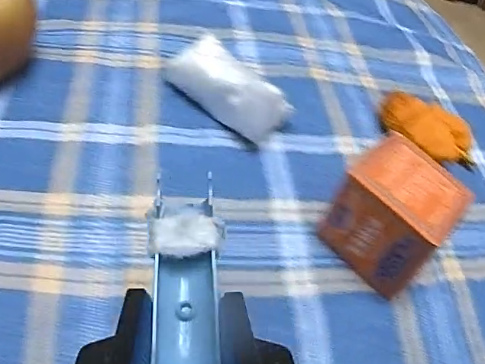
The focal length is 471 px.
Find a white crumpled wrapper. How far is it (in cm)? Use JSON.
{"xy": [227, 88], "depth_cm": 24.0}
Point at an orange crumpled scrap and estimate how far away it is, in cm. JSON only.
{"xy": [426, 126], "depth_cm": 24.7}
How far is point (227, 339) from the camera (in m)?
0.10
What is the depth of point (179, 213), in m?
0.14
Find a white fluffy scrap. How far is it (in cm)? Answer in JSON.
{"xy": [185, 235], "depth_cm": 12.8}
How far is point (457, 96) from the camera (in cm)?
31.9
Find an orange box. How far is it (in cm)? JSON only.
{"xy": [392, 214], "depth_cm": 17.0}
